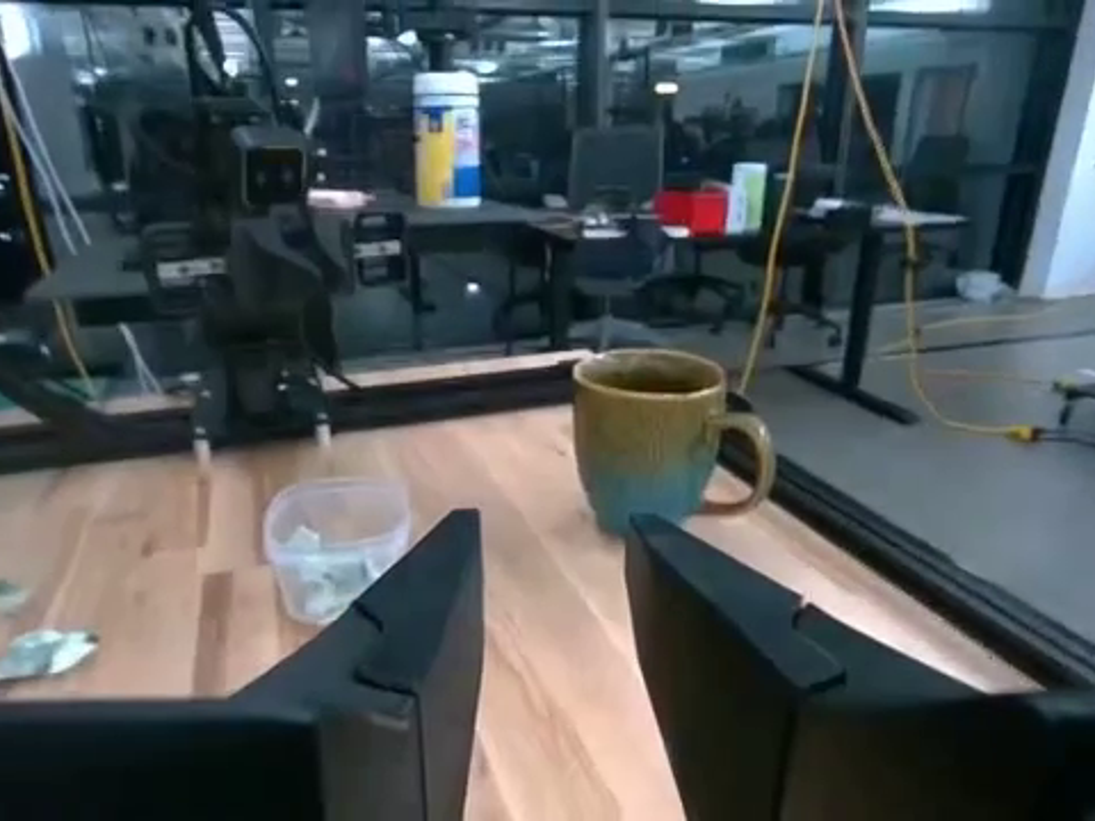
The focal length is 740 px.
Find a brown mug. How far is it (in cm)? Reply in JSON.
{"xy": [660, 439], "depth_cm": 45.9}
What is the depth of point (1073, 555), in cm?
199.6
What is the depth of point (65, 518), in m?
0.545
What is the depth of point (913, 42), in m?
3.917
